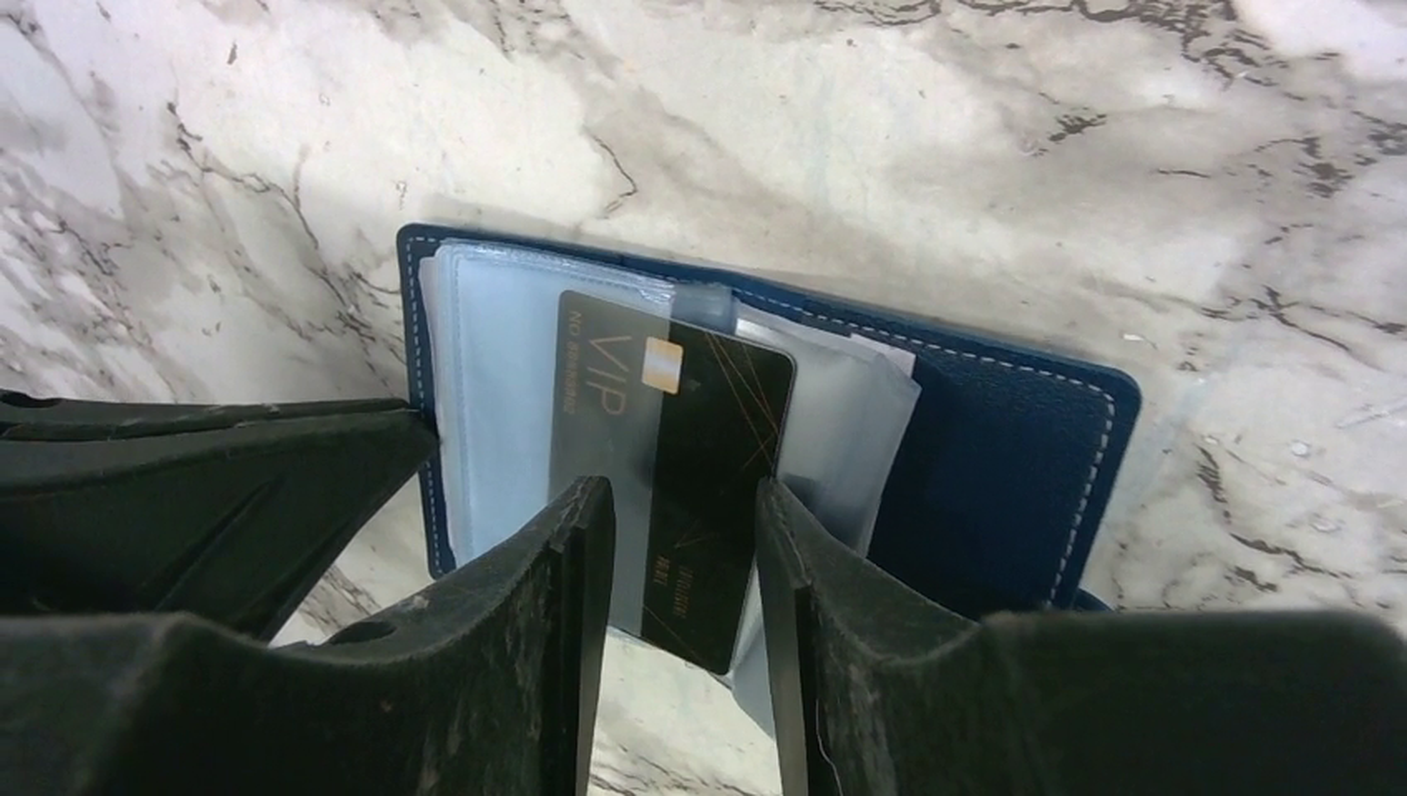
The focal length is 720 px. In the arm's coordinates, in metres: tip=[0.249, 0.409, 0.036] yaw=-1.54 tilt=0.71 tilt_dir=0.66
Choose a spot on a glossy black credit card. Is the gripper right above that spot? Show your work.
Glossy black credit card: at (671, 390)
Spot straight below the gripper: (697, 481)
Error right in the image ≈ -0.005 m
Error up in the image ≈ 0.020 m
Image right, in the arm's axes = (cos(yaw), sin(yaw)) = (cos(-1.54), sin(-1.54)) = (0.031, -1.000)
Image up, in the arm's axes = (-sin(yaw), cos(yaw)) = (1.000, 0.031)
Move = error right * image right + error up * image up = -0.005 * (0.031, -1.000) + 0.020 * (1.000, 0.031) = (0.020, 0.006) m
New position = tip + move = (0.249, 0.409) + (0.020, 0.006) = (0.269, 0.415) m
Length of the move = sqrt(0.020^2 + 0.006^2) = 0.021 m
Lined up (within 0.02 m)? 0.021 >= 0.02, so no
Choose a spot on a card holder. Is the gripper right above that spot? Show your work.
Card holder: at (1012, 446)
Spot straight below the gripper: (697, 481)
Error right in the image ≈ 0.060 m
Error up in the image ≈ 0.014 m
Image right, in the arm's axes = (cos(yaw), sin(yaw)) = (cos(-1.54), sin(-1.54)) = (0.031, -1.000)
Image up, in the arm's axes = (-sin(yaw), cos(yaw)) = (1.000, 0.031)
Move = error right * image right + error up * image up = 0.060 * (0.031, -1.000) + 0.014 * (1.000, 0.031) = (0.016, -0.060) m
New position = tip + move = (0.249, 0.409) + (0.016, -0.060) = (0.265, 0.349) m
Length of the move = sqrt(0.016^2 + (-0.060)^2) = 0.062 m
Lined up (within 0.02 m)? 0.062 >= 0.02, so no
